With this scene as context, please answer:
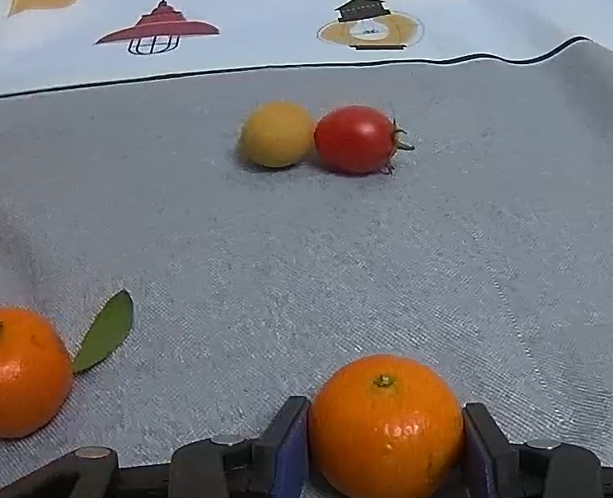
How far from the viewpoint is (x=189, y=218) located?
0.235m

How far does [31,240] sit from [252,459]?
16.4 cm

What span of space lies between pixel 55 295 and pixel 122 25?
0.254 meters

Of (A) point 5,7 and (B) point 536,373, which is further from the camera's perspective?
(A) point 5,7

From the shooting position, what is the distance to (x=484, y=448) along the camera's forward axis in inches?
4.22

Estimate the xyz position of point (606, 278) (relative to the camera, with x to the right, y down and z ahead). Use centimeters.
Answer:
(10.6, 1.0, 20.1)

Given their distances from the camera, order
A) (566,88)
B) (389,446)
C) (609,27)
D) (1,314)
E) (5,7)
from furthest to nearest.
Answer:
(5,7), (609,27), (566,88), (1,314), (389,446)

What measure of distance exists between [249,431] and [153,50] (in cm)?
27.3

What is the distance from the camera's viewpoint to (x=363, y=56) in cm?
34.4

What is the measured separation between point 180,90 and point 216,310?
165mm

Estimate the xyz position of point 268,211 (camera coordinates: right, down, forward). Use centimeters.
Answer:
(-1.5, -1.4, 23.7)

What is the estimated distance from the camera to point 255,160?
0.852 feet

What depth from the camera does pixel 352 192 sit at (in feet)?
0.802

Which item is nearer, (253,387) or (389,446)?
(389,446)

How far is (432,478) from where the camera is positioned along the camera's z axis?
0.400 ft

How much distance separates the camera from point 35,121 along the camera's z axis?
301 mm

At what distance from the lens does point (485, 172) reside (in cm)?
25.3

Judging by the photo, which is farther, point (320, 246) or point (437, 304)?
point (320, 246)

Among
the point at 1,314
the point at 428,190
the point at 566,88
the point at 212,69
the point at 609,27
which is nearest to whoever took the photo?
the point at 1,314

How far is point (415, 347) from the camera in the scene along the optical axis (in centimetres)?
18.2

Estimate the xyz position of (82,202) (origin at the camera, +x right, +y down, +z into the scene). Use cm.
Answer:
(-9.3, -2.0, 24.5)

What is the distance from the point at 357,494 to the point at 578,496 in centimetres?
6.3

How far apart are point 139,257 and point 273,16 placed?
0.773ft
